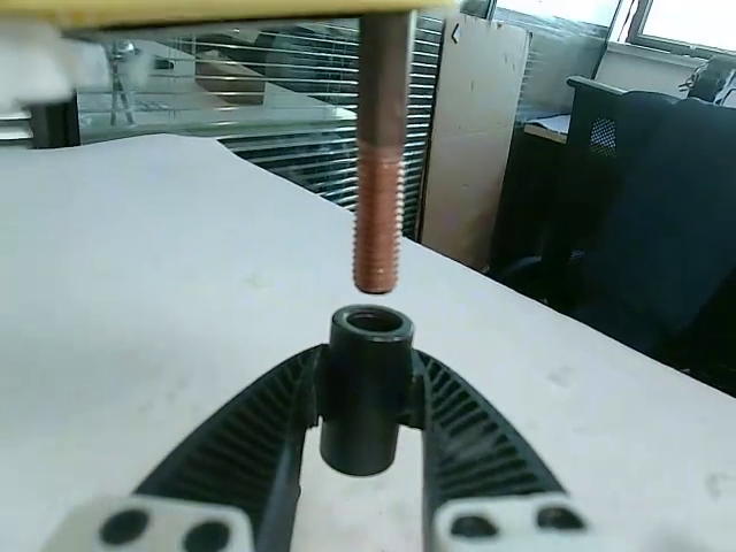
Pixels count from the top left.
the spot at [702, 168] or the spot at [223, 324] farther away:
The spot at [702, 168].
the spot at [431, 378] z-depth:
11.7 centimeters.
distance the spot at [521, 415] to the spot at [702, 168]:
33.9 centimeters.
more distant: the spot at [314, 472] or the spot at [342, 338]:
The spot at [314, 472].
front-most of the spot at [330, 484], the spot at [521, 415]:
The spot at [330, 484].
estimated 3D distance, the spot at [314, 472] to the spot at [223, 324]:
14.6 centimeters.
